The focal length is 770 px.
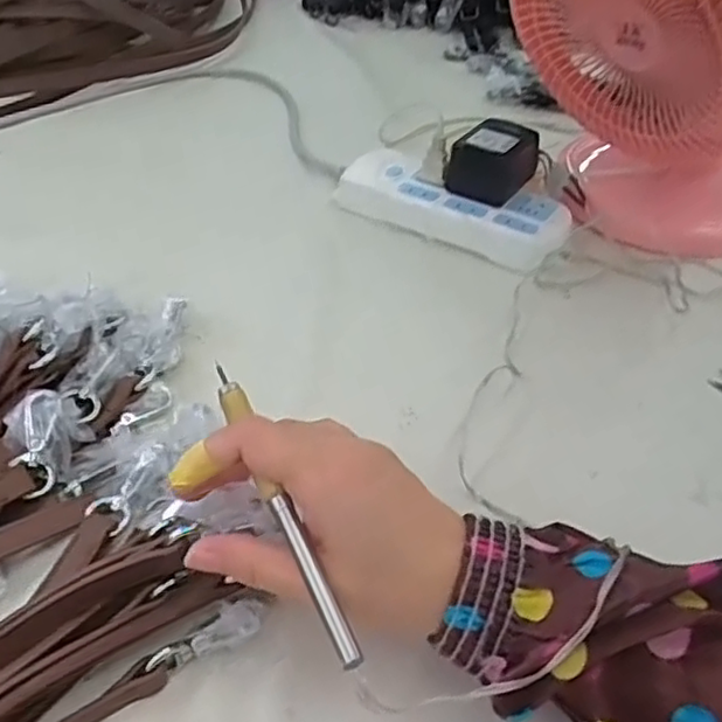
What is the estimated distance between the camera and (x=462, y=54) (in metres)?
0.91

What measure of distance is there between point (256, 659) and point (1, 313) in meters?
0.26

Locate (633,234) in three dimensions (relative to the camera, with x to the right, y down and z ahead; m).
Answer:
(0.243, -0.113, 0.685)

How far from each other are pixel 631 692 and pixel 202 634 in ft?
0.58

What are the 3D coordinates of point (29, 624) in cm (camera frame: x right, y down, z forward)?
(-13.8, 11.0, 32.0)

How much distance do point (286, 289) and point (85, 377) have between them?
0.557ft

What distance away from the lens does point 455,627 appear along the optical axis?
298 mm

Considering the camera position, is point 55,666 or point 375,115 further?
point 375,115

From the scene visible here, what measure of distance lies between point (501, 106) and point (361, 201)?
28.3cm

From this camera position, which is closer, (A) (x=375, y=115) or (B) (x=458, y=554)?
(B) (x=458, y=554)

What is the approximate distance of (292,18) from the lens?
0.97 meters

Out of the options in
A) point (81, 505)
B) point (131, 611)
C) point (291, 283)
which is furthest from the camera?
point (291, 283)

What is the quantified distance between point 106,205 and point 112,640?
1.432ft

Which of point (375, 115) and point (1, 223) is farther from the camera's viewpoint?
point (375, 115)

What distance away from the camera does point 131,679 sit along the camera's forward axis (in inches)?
12.29

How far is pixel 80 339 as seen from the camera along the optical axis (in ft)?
1.45

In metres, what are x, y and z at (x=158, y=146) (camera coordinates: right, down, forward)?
(-0.190, -0.201, 0.720)

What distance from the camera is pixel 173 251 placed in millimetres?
634

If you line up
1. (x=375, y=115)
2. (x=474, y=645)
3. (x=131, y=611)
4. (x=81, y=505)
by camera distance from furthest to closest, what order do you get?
(x=375, y=115) > (x=81, y=505) > (x=131, y=611) > (x=474, y=645)

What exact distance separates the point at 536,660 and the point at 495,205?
399 mm

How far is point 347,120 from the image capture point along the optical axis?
0.75 meters

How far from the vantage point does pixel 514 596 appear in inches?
11.67

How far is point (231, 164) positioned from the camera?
2.307ft
